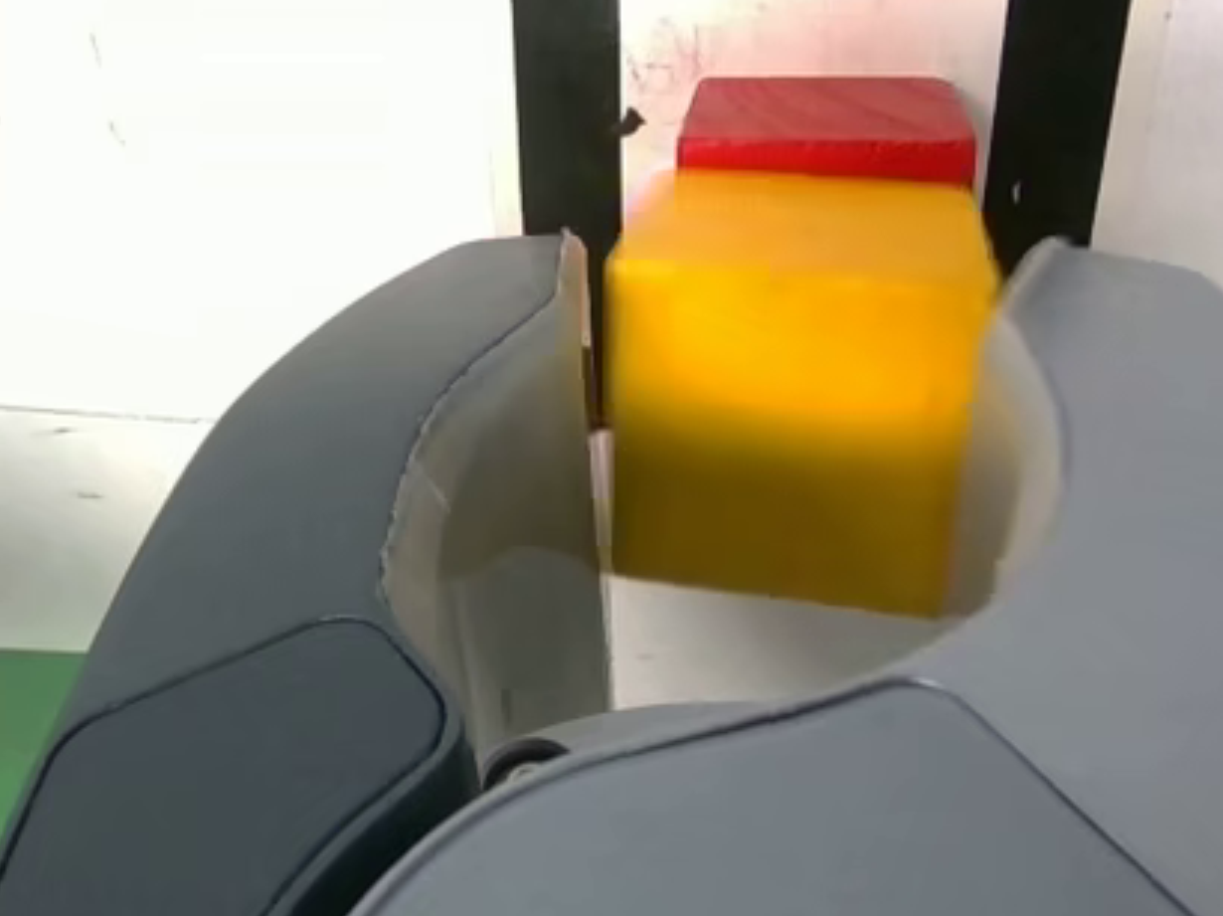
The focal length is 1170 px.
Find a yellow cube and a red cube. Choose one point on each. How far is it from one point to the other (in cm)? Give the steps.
Yellow cube: pixel (803, 395), depth ≈ 11.7 cm
Red cube: pixel (824, 126), depth ≈ 16.3 cm
Difference in the image plane ≈ 3.8 cm
Depth difference = 16.3 - 11.7 = 4.6 cm
Straight-line distance = √(difference in the image plane² + depth difference²) = √(3.8² + 4.6²) = 6.0 cm
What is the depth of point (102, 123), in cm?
21.7
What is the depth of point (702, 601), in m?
0.240
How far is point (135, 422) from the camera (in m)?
0.245
